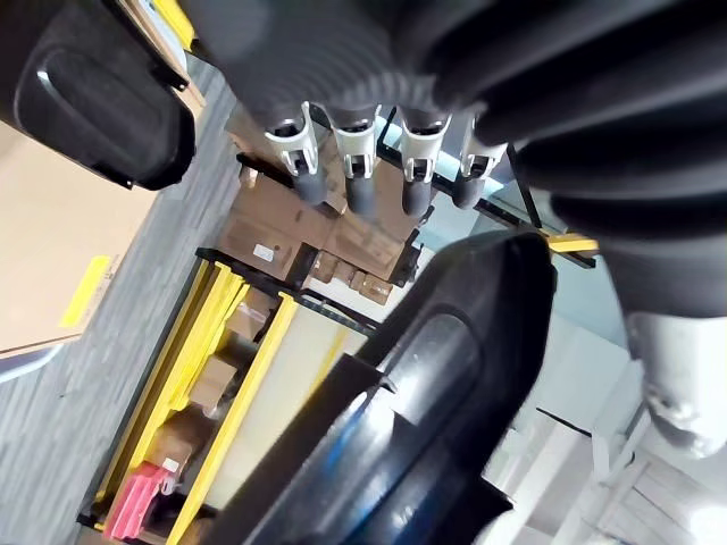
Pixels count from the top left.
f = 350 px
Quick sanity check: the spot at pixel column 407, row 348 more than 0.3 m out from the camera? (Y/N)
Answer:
N
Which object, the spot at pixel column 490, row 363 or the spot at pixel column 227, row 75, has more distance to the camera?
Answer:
spot at pixel column 490, row 363
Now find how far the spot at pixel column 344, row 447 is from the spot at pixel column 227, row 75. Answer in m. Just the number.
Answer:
0.146
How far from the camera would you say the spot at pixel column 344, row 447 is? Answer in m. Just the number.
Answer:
0.161
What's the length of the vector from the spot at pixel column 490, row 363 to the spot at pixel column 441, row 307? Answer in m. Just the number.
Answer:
0.066
